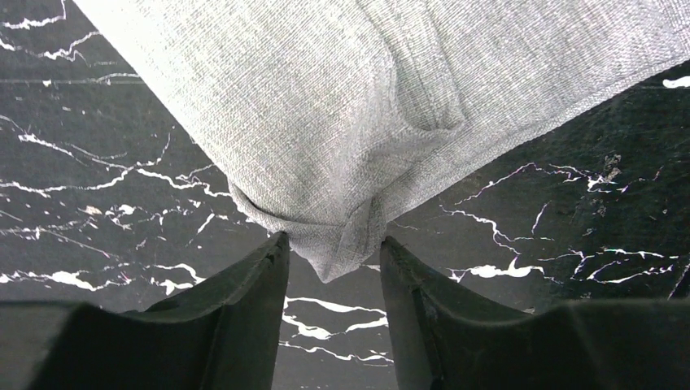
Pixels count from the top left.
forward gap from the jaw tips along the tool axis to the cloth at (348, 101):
3.1cm
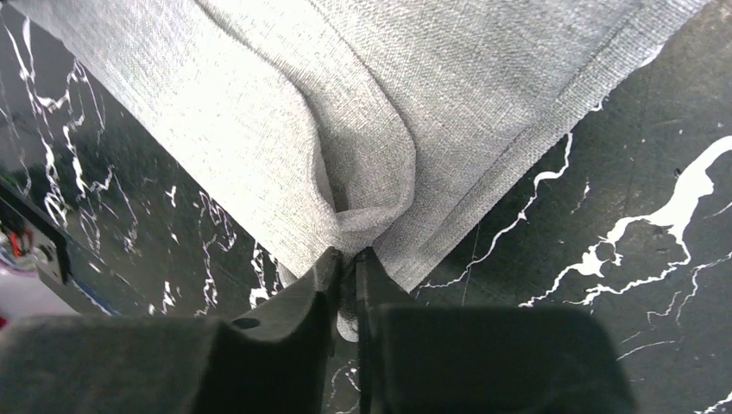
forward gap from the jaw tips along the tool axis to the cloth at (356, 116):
3.1cm
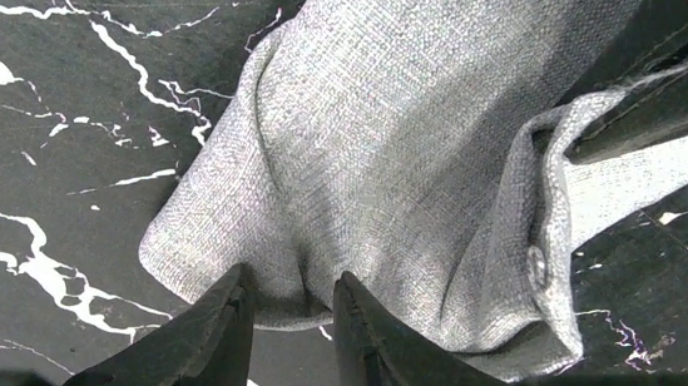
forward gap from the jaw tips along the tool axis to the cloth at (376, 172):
1.8cm
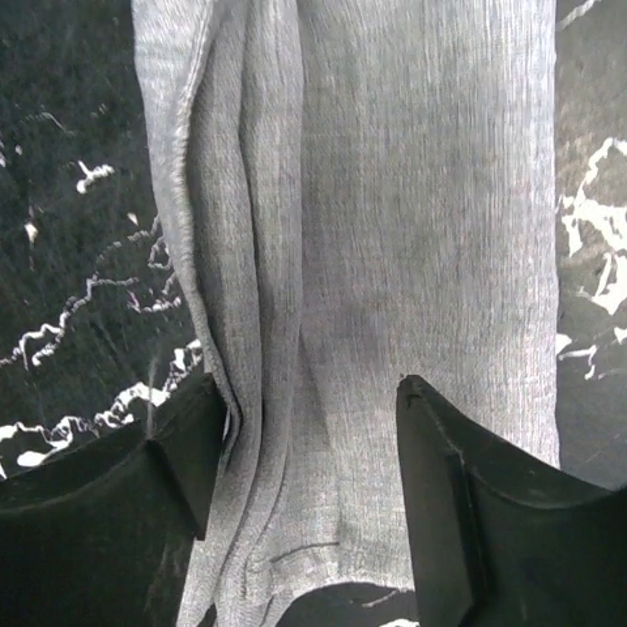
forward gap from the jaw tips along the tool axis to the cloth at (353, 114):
6.2cm
